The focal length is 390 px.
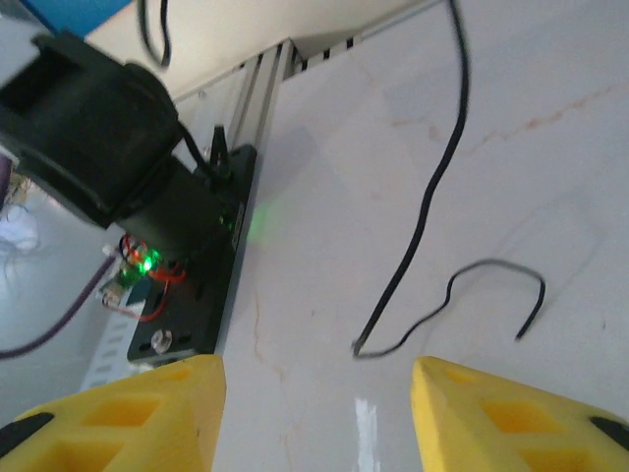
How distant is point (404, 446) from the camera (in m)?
0.152

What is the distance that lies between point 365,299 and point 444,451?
0.130m

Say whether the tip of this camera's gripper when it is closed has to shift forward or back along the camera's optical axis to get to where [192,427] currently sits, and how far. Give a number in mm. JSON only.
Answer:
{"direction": "back", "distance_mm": 21}

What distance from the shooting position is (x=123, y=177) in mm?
210

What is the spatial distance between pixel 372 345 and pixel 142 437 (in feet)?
0.455

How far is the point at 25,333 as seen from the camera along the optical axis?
0.372 metres

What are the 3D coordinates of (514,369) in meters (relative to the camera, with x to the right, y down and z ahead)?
(0.079, 0.052, 0.149)

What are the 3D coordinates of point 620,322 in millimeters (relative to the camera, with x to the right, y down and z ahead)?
(114, 32, 141)

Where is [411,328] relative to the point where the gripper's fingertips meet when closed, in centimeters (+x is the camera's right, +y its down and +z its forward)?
(4.5, 1.0, 8.6)

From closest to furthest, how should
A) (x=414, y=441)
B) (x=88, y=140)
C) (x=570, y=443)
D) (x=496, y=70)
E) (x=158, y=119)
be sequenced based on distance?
(x=570, y=443) → (x=414, y=441) → (x=88, y=140) → (x=158, y=119) → (x=496, y=70)

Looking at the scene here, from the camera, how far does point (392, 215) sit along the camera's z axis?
22.7cm

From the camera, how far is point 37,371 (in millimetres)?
320

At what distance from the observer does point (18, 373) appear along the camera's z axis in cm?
32.8

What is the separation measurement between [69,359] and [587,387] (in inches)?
13.57

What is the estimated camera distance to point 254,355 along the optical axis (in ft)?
0.711

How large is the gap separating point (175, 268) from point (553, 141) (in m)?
0.249

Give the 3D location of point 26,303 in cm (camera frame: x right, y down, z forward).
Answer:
(-31.1, 7.3, 41.4)

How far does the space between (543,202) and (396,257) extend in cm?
7.5

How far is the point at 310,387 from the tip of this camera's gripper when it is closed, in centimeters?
10.2

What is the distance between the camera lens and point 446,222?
0.674ft

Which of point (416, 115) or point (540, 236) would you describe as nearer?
point (540, 236)

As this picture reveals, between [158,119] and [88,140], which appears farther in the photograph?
[158,119]

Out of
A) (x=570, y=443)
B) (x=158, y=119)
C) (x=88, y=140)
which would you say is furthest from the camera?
(x=158, y=119)

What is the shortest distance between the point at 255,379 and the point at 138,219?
0.392ft

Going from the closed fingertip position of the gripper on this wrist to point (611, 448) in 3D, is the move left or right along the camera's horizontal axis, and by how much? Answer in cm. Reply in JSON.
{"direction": "right", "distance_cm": 4.3}

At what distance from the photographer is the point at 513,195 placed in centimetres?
19.5
